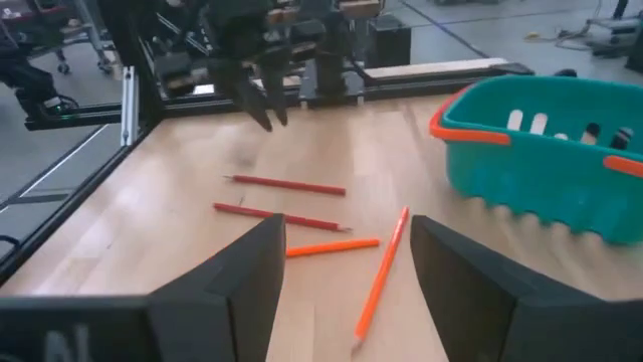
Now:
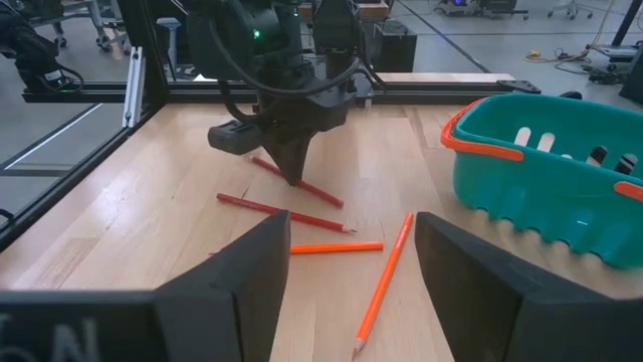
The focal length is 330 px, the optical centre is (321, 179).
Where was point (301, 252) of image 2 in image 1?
[298, 255]
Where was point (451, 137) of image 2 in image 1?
[439, 126]
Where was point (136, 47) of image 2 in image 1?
[128, 67]
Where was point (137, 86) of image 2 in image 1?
[132, 105]
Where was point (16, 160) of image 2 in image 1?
[30, 187]
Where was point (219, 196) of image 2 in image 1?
[216, 206]
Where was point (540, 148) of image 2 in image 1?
[532, 130]
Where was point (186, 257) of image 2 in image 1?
[185, 269]
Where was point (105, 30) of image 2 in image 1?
[106, 53]
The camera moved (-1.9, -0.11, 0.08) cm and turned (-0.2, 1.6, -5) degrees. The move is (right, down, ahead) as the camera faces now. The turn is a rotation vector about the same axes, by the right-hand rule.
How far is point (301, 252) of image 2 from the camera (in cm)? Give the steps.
Match in image 1: (298, 255)
Lens distortion: small
With the camera's turn undone = (298, 255) rotated by (0.2, -1.6, 5) degrees = (282, 251)
Parallax in x = 282 - 301 = -19 px
Pixels from centre = 282 - 321 = -39 px
Depth = (focal length * move right - pixels from centre * move ahead) / parallax = (330 * (-1.9) - (-39) * 0.08) / (-19) = (-627 - (-3.12)) / (-19) = -623.88 / (-19) = 32.8 cm
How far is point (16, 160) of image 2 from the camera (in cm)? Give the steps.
Match in image 1: (30, 187)
Lens distortion: small
With the camera's turn undone = (30, 187) rotated by (0.2, -1.6, 5) degrees = (14, 160)
Parallax in x = 14 - 16 = -2 px, too small to triangulate
Depth ~ 204.6 cm
